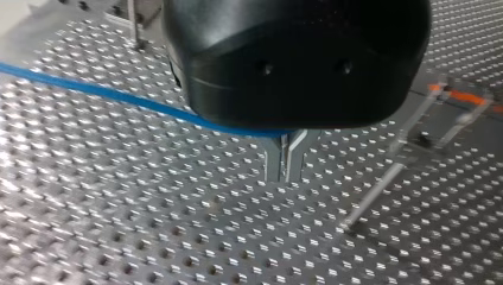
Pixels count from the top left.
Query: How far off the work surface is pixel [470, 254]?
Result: about 0 mm
